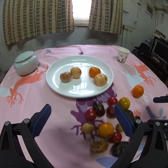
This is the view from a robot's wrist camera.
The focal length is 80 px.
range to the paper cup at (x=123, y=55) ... 36.0 centimeters
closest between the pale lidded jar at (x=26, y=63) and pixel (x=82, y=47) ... the pale lidded jar at (x=26, y=63)
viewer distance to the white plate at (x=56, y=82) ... 27.3 centimeters
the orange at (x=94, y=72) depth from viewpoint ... 28.7 centimeters
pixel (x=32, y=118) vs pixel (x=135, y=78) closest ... pixel (x=32, y=118)
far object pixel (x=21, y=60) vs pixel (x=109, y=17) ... pixel (x=109, y=17)
